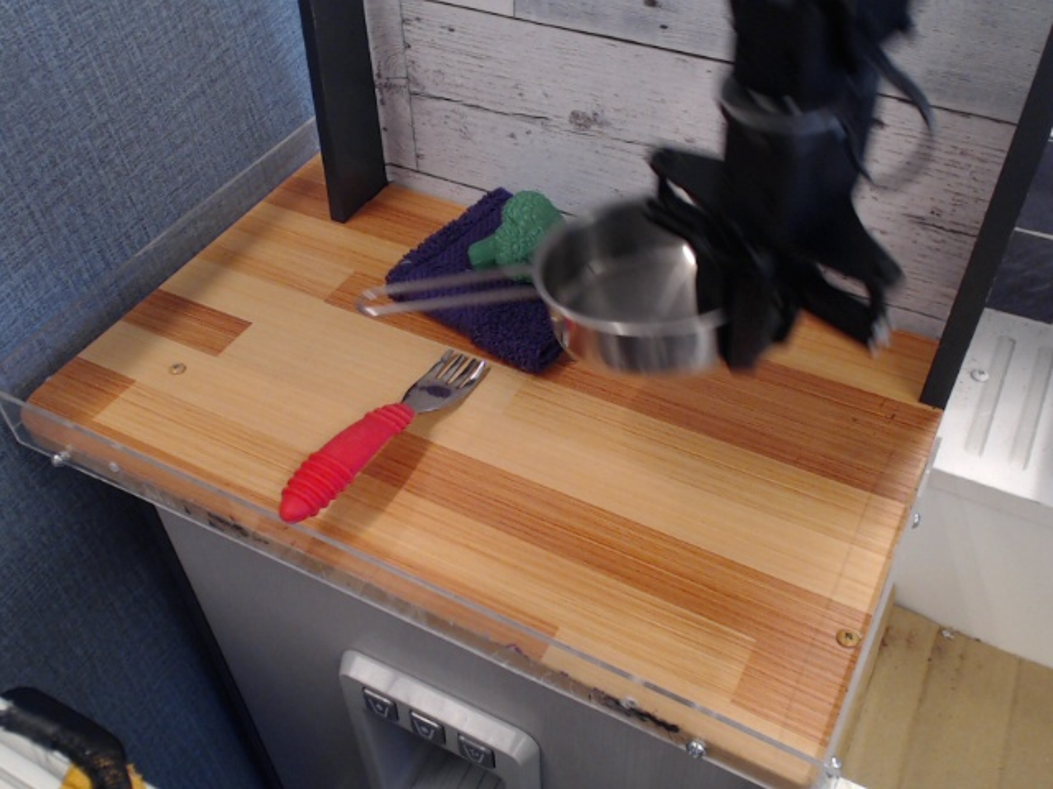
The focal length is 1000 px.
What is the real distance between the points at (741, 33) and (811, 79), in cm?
2.6
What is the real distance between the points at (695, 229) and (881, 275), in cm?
7.5
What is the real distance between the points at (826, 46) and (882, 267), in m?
0.07
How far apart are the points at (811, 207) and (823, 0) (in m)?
0.07
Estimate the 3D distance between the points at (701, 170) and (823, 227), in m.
0.05
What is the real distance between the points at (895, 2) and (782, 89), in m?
0.04
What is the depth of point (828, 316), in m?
0.34
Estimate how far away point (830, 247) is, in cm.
33.0
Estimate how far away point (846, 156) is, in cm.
33.4
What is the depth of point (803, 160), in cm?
31.4
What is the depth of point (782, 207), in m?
0.32
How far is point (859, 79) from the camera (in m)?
0.29
